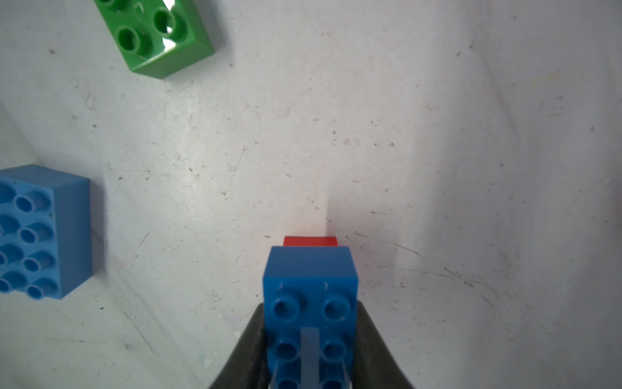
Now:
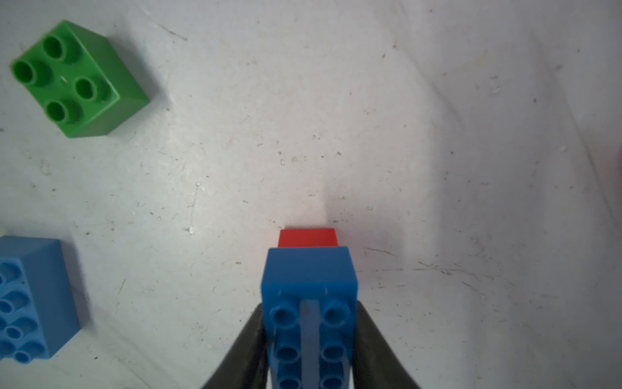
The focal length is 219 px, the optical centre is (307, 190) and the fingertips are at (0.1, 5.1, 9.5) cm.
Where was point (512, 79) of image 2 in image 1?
[576, 103]
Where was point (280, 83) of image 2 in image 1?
[350, 60]
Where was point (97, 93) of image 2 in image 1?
[175, 28]
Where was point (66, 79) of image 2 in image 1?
[143, 8]
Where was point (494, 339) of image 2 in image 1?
[498, 356]
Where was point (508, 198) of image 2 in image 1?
[544, 220]
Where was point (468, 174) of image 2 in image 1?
[510, 190]
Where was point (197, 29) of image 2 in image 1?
out of view
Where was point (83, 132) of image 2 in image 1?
[144, 69]
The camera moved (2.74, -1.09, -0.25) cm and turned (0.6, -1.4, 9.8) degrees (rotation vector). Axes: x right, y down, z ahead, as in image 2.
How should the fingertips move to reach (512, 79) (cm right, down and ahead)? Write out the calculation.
Same point in image 1: (576, 103)
Lens distortion: small
Without the rotation = (576, 103) rotated by (-0.6, 1.4, -9.8) degrees = (569, 57)
Shift in x = 569 − 512 = 57 px
Pixels from centre = 569 − 307 = 262 px
Depth = (focal length × move right − pixels from centre × move ahead) / shift = (219 × 2.74 − 262 × (-0.25)) / 57 = (600.06 − (-65.5)) / 57 = 665.56 / 57 = 11.7 cm
Right of the camera ≈ 11.0 cm
Down from the camera ≈ -5.5 cm
Offset = (right, down, depth) − fingertips = (11.0, -5.5, 11.7) − (0.1, 5.1, 9.5) = (10.9, -10.6, 2.2) cm
Between the fingers? no
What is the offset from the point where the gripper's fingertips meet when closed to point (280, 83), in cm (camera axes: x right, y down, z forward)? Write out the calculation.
Same point in image 1: (350, 60)
Lens distortion: small
Without the rotation = (350, 60) rotated by (-0.6, 1.4, -9.8) degrees = (333, 57)
Shift in x = 333 − 280 = 53 px
Pixels from centre = 333 − 307 = 26 px
Depth = (focal length × move right − pixels from centre × move ahead) / shift = (219 × 2.74 − 26 × (-0.25)) / 53 = (600.06 − (-6.5)) / 53 = 606.56 / 53 = 11.4 cm
Right of the camera ≈ -1.4 cm
Down from the camera ≈ -5.2 cm
Offset = (right, down, depth) − fingertips = (-1.4, -5.2, 11.4) − (0.1, 5.1, 9.5) = (-1.5, -10.3, 1.9) cm
Between the fingers? no
